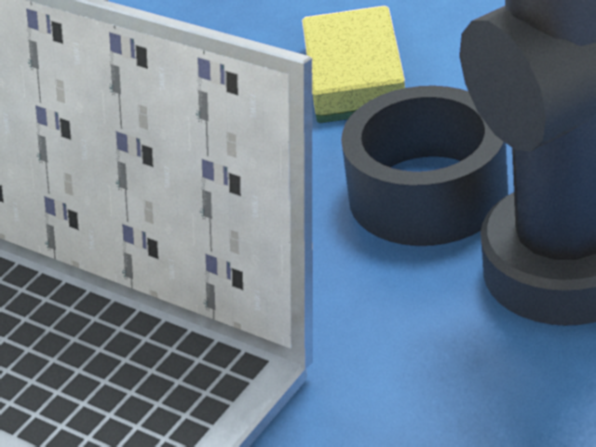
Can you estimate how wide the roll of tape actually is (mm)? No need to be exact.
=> 98
